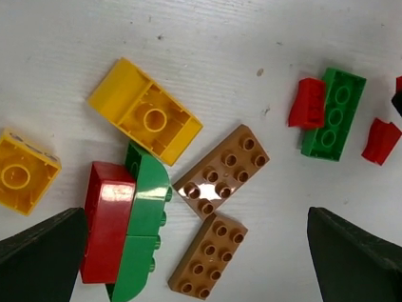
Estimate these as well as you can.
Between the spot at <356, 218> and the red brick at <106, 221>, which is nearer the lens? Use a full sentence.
When the red brick at <106, 221> and the spot at <356, 218> are compared by distance to the camera, the closer is the red brick at <106, 221>.
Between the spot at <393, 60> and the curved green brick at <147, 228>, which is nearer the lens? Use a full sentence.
When the curved green brick at <147, 228> and the spot at <393, 60> are compared by distance to the camera, the closer is the curved green brick at <147, 228>.
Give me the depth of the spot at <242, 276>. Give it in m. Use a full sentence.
Relative to the camera, the spot at <242, 276> sits at a depth of 0.292 m.
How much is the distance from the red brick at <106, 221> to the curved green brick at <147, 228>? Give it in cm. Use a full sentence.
The direct distance between the red brick at <106, 221> and the curved green brick at <147, 228> works out to 2.4 cm.
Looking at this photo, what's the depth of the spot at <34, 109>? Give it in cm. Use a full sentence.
Looking through the camera, the spot at <34, 109> is about 20.1 cm away.
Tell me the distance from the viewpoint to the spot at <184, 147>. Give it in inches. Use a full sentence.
The estimated depth of the spot at <184, 147> from the camera is 8.8 in.
